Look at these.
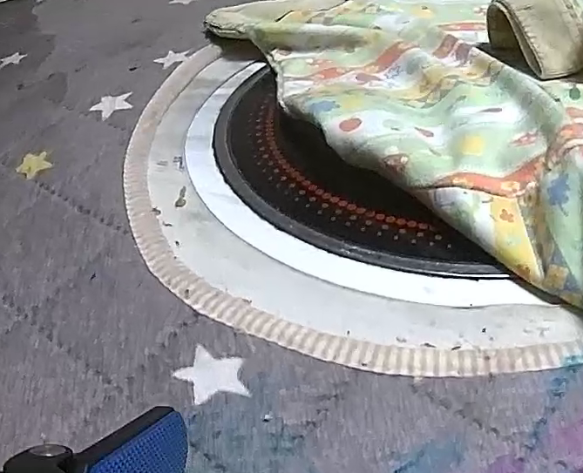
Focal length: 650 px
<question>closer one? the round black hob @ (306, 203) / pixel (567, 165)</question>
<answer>Pixel (567, 165).</answer>
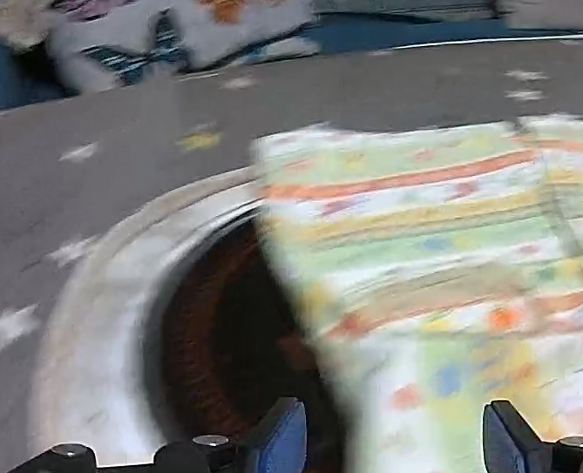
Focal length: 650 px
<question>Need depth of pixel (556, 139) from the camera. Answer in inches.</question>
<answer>~15.7 inches.</answer>
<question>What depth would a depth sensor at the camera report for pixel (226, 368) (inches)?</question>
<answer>~10.4 inches.</answer>
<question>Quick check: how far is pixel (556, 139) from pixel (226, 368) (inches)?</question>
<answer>~10.6 inches.</answer>
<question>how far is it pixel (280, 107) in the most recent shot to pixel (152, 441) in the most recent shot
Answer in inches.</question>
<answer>~11.8 inches.</answer>
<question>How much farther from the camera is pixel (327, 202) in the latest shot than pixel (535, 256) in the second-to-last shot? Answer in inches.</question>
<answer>5.6 inches.</answer>
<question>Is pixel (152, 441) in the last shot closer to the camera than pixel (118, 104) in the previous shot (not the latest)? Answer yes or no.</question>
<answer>Yes.</answer>
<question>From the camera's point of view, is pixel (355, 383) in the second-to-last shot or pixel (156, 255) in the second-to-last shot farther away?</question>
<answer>Pixel (156, 255) in the second-to-last shot.</answer>
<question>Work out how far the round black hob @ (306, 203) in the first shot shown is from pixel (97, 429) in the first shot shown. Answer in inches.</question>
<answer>~5.1 inches.</answer>
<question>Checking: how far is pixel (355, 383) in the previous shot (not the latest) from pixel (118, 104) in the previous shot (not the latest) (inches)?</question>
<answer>~9.1 inches.</answer>
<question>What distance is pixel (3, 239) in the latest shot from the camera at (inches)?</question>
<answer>~13.7 inches.</answer>
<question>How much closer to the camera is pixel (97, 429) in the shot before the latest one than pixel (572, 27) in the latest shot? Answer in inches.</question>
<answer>66.1 inches.</answer>
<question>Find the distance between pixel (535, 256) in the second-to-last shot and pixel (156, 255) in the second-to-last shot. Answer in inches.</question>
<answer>~5.5 inches.</answer>
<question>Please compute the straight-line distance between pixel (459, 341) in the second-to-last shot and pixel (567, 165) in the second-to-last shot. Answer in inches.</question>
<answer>~3.1 inches.</answer>
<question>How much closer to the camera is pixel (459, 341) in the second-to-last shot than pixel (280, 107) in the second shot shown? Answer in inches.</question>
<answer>10.8 inches.</answer>
